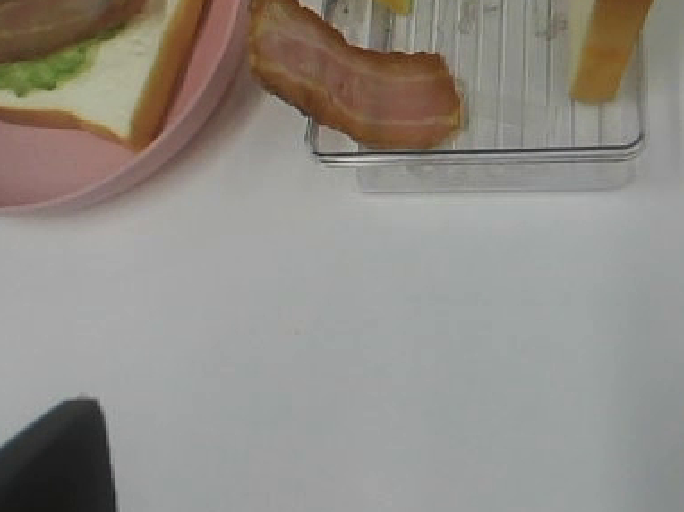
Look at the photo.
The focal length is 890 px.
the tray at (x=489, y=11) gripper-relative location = 5.3 cm to the right, 1.2 cm up and 32.7 cm forward.
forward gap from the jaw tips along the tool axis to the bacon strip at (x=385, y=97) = 29.0 cm.
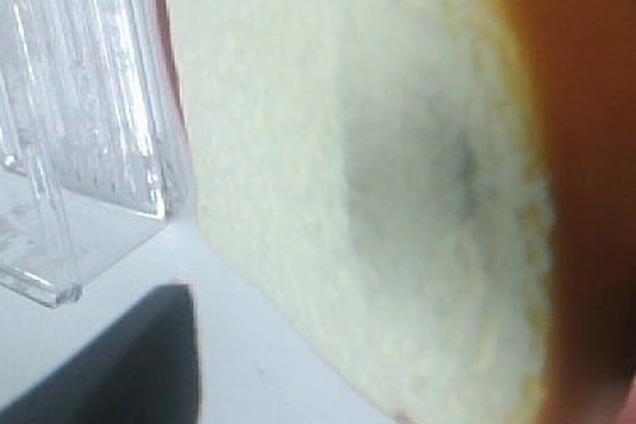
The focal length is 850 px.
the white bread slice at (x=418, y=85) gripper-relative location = 0.1 cm to the right, 3.9 cm up and 0.6 cm back.
